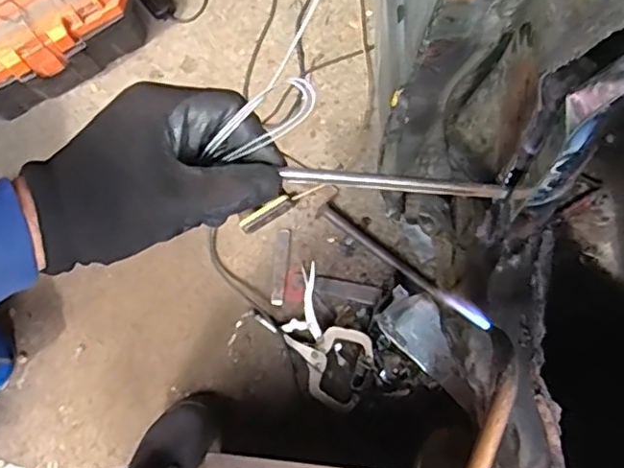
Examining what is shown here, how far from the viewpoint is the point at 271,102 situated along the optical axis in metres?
1.299

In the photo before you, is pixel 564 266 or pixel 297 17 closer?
pixel 564 266

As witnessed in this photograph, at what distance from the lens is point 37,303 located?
1.253 metres

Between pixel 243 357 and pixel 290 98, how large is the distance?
542 mm

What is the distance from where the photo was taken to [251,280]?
4.061 feet

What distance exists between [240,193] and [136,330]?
97.1 centimetres

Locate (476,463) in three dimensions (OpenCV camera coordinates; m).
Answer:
(0.065, 0.091, 0.243)

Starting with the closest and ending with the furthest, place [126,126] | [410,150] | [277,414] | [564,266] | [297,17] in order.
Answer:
[126,126] → [410,150] → [564,266] → [277,414] → [297,17]

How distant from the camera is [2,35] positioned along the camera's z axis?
116.5 cm

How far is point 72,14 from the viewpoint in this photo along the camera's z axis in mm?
1175

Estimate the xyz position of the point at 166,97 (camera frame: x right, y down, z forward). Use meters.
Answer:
(-0.079, -0.074, 0.340)

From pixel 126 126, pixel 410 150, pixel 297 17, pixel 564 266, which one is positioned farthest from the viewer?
pixel 297 17

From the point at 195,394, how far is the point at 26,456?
0.345 metres

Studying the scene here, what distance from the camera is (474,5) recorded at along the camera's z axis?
333 mm

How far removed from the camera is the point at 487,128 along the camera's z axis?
405mm

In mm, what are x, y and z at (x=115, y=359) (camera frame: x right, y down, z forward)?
(-389, 248, 1231)

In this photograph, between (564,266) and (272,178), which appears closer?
(272,178)

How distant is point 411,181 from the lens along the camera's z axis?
0.388 m

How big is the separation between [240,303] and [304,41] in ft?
1.890

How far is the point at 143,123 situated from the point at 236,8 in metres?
1.134

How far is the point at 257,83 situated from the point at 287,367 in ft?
1.932

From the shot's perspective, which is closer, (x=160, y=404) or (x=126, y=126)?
(x=126, y=126)

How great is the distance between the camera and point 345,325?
117.5cm
